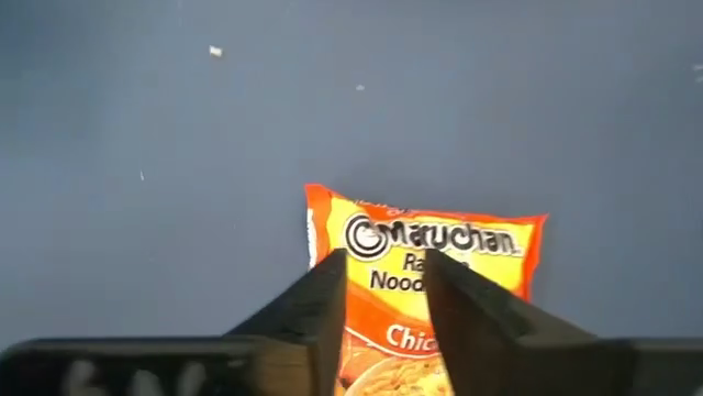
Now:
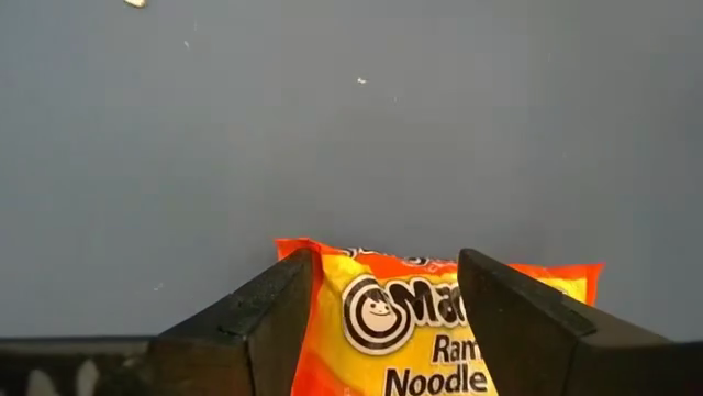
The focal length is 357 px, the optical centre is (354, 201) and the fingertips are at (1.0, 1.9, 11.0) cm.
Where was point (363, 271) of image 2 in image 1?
[360, 210]
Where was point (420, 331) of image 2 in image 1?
[394, 249]
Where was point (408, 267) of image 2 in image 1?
[391, 214]
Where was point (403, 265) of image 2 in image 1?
[388, 213]
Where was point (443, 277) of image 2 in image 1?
[415, 219]
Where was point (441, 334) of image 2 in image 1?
[409, 253]
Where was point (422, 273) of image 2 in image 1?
[401, 217]
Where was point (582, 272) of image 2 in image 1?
[531, 220]
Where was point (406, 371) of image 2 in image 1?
[385, 272]
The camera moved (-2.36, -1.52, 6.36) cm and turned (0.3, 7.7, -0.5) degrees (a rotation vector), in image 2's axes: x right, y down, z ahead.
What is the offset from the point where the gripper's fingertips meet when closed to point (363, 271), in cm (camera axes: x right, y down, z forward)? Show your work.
Same point in image 1: (360, 210)
Lens distortion: small
Without the rotation = (360, 210) rotated by (-0.3, -7.7, 0.5) degrees = (312, 212)
Disparity in y = 212 − 271 = -59 px
Pixels from centre = 212 − 201 = 11 px
Depth = (focal length × move down − pixels from centre × move ahead) ÷ disparity = (357 × (-1.52) − 11 × 6.36) ÷ (-59) = (-542.64 − 69.96) ÷ (-59) = -612.6 ÷ (-59) = 10.4 cm
Right of the camera = (x − centre x) × depth ÷ focal length = (363 − 354) × 10.4 ÷ 357 = 0.3 cm
Down from the camera = (y − centre y) × depth ÷ focal length = (271 − 201) × 10.4 ÷ 357 = 2.0 cm
Offset = (right, down, depth) − fingertips = (0.3, 2.0, 10.4) − (1.0, 1.9, 11.0) = (-0.7, 0.1, -0.6) cm
Would closing now pinch that exact spot? yes
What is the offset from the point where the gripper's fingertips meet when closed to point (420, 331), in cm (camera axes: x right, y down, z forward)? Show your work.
Same point in image 1: (394, 249)
Lens distortion: small
Without the rotation = (394, 249) rotated by (-0.3, -7.7, 0.5) degrees = (345, 251)
Disparity in y = 251 − 331 = -80 px
Pixels from centre = 251 − 201 = 50 px
Depth = (focal length × move down − pixels from centre × move ahead) ÷ disparity = (357 × (-1.52) − 50 × 6.36) ÷ (-80) = (-542.64 − 318) ÷ (-80) = -860.64 ÷ (-80) = 10.8 cm
Right of the camera = (x − centre x) × depth ÷ focal length = (420 − 354) × 10.8 ÷ 357 = 2.0 cm
Down from the camera = (y − centre y) × depth ÷ focal length = (331 − 201) × 10.8 ÷ 357 = 3.9 cm
Offset = (right, down, depth) − fingertips = (2.0, 3.9, 10.8) − (1.0, 1.9, 11.0) = (1.0, 2.0, -0.2) cm
Would closing now pinch that exact spot? no
